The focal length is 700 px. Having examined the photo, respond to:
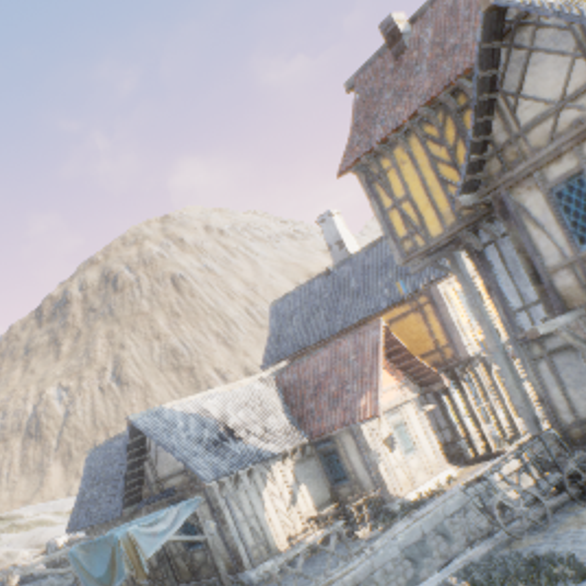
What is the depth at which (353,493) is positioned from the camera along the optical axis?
81.0 ft

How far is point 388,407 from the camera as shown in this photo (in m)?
25.5

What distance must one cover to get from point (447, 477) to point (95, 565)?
13357mm

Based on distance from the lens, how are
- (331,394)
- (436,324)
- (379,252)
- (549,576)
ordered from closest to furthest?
(549,576)
(331,394)
(436,324)
(379,252)

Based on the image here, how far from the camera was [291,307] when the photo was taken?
1341 inches

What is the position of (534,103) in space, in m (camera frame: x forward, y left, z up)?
(14.75, -4.34, 3.38)

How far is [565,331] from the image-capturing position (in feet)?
46.7

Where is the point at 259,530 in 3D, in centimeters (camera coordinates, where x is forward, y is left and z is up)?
(2215, 117, -783)

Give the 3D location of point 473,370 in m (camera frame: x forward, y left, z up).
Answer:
(31.08, -7.31, -3.54)

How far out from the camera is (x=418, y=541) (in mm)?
20713

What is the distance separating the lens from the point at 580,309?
575 inches

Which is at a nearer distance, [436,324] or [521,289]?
[521,289]

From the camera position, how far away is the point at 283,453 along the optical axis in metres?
23.8

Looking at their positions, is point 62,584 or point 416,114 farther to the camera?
point 62,584

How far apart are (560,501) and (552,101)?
29.2ft

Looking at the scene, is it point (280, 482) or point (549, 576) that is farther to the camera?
point (280, 482)

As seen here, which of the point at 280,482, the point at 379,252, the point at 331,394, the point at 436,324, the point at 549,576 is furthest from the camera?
the point at 379,252

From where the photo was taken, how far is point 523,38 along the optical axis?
1467 centimetres

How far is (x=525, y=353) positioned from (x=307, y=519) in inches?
353

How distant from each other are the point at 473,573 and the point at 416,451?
41.1ft

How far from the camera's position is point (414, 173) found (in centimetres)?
1909

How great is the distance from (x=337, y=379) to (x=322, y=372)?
97 cm

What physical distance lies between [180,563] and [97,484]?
644 cm
